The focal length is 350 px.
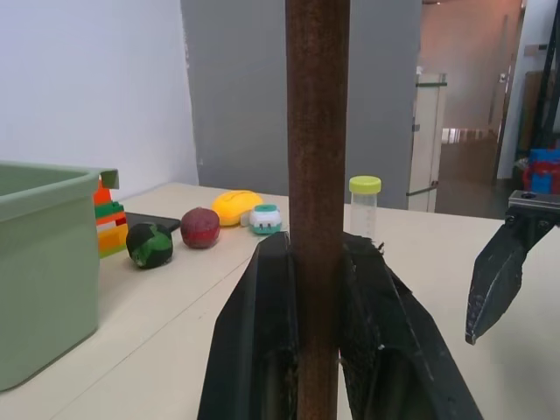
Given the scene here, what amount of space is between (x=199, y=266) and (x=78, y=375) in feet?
0.625

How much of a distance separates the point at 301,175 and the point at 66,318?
29.7 centimetres

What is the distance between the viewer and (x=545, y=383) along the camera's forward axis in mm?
250

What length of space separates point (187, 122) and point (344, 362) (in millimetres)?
915

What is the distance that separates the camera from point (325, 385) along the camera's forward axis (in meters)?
0.084

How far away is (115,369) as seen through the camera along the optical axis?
0.276 metres

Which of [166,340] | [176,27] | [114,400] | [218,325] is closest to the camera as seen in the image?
[218,325]

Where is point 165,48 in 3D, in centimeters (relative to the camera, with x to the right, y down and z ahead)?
(-26.7, -38.9, 81.7)

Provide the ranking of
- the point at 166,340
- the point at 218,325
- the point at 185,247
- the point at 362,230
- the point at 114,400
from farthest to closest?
the point at 185,247
the point at 362,230
the point at 166,340
the point at 114,400
the point at 218,325

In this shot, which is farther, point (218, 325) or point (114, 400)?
point (114, 400)

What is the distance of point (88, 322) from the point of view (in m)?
0.309

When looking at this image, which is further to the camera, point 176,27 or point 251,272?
point 176,27

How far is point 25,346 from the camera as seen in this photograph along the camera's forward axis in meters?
0.257

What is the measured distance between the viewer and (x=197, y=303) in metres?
0.364

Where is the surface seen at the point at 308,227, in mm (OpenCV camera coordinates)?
(6, 3, 73)

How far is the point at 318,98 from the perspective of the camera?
0.221 feet

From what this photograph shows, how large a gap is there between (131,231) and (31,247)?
0.610 feet

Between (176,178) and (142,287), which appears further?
(176,178)

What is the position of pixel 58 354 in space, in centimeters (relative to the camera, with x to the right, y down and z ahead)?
(-18.3, 11.9, 28.5)

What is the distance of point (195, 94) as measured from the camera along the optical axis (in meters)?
0.903

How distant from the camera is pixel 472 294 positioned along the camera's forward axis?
148 millimetres

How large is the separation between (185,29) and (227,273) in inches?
27.77

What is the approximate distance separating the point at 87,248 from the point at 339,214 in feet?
0.929
